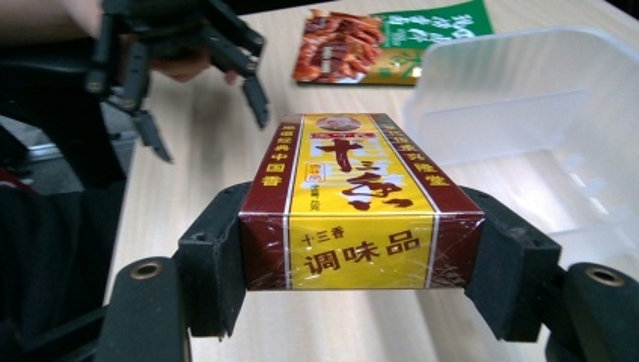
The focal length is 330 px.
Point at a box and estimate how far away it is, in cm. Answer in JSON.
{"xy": [360, 220], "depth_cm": 7.7}
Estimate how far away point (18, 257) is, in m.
0.27
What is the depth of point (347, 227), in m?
0.08
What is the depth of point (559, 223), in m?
0.24
